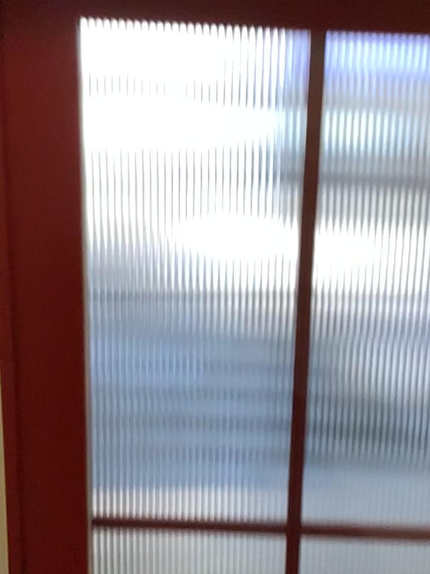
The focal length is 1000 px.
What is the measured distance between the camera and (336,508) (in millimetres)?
2778

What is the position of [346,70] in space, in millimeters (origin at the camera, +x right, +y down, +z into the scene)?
(211, -345, 1620)

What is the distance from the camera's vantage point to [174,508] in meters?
1.84

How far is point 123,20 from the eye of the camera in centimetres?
157

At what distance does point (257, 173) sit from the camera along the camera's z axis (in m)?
1.67

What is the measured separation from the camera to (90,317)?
1692 mm

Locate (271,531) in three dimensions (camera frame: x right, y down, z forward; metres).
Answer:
(0.11, 0.46, 1.87)

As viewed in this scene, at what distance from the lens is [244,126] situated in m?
1.65

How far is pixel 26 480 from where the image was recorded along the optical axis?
176cm

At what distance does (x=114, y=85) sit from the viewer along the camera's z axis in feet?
5.33

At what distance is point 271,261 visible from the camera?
1.72 metres
